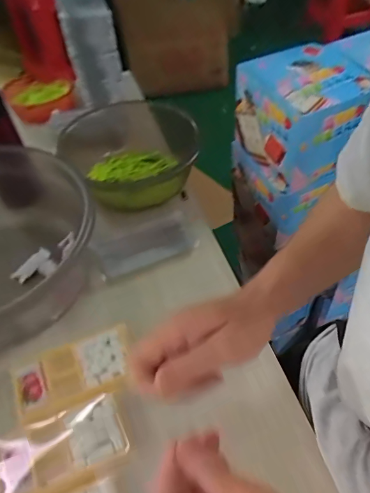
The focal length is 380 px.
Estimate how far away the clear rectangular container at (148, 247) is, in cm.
56.9
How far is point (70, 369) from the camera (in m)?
0.43
